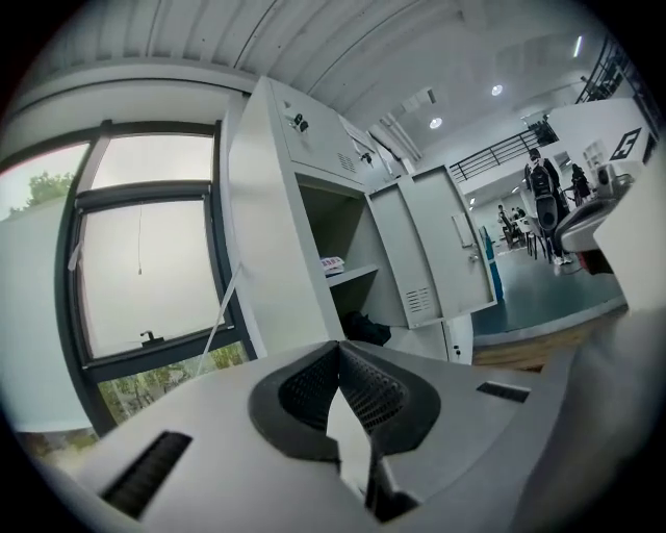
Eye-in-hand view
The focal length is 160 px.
1. Would you say the surface at (466, 251) lies more than 20 cm from where the camera is? True or false?
true
2. Would you say the surface at (380, 134) lies more than 700 cm from where the camera is? True or false?
false
3. Would you say the surface at (382, 242) lies more than 29 cm from where the camera is? True or false?
true
4. Would you say the surface at (350, 318) lies more than 20 cm from where the camera is? True or false?
true
5. Would you say the surface at (254, 207) lies more than 70 cm from where the camera is? True or false?
false
6. Would you say the surface at (457, 254) lies more than 79 cm from where the camera is? True or false?
false
